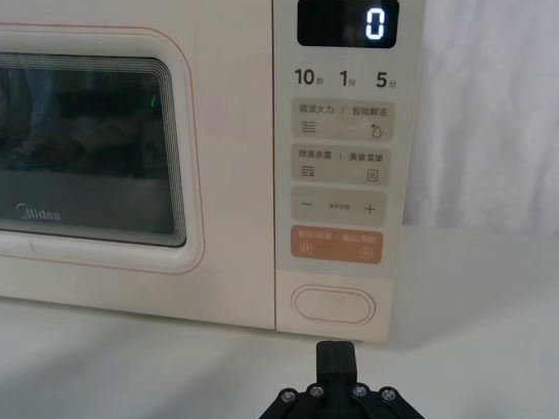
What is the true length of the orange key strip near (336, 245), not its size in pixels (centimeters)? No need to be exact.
Maybe 6 cm.
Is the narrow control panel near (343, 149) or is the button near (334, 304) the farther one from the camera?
I'd go with the button.
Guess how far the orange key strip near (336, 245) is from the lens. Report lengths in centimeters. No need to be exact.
Roughly 26 cm.
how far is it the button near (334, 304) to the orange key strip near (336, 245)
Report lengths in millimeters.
Roughly 46 mm.
